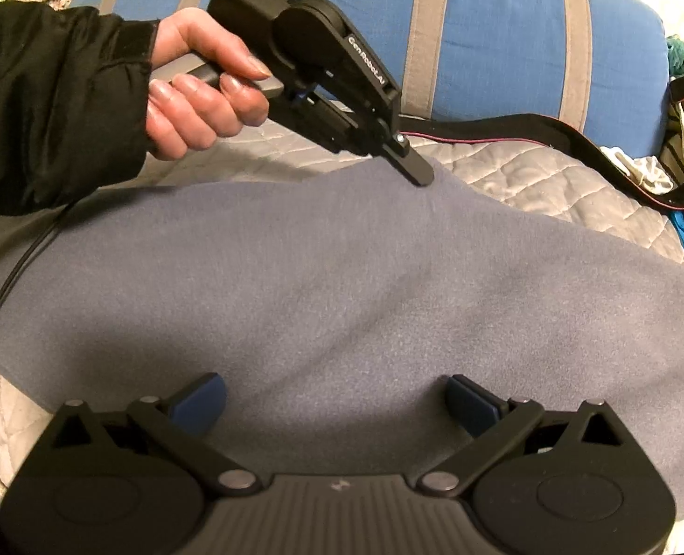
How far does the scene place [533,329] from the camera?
15.6 centimetres

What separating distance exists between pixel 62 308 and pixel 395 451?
190 millimetres

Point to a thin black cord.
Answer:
[16, 272]

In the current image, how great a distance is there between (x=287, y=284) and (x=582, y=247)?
0.182m

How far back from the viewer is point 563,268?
0.174 m

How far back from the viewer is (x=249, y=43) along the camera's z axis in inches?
6.61

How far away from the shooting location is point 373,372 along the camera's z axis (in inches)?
5.74

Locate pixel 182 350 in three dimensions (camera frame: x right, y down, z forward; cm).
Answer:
(-7.5, 3.4, 14.9)

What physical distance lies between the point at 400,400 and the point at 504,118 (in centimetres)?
39.0

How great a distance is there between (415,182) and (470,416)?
0.158 m

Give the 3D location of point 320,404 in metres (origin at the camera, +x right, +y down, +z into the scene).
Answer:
(-0.009, 0.052, 0.135)

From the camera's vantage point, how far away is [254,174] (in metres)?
0.301

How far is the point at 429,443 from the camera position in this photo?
123 millimetres

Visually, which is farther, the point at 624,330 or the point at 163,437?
the point at 624,330

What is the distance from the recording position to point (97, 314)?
0.150m

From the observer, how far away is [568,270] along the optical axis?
172 mm

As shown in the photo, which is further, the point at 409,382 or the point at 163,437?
the point at 409,382

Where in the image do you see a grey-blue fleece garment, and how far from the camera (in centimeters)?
(340, 270), 18.1 centimeters
